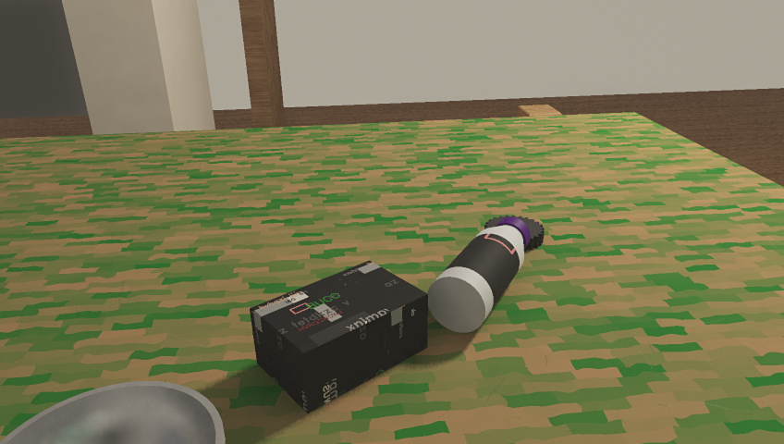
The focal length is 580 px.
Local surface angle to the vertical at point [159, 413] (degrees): 26
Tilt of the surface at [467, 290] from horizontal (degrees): 90
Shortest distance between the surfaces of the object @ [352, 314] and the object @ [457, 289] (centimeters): 1.9
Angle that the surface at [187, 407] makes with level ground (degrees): 79
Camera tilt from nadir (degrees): 66
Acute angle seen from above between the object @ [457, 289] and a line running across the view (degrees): 62
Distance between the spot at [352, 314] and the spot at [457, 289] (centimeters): 7.8
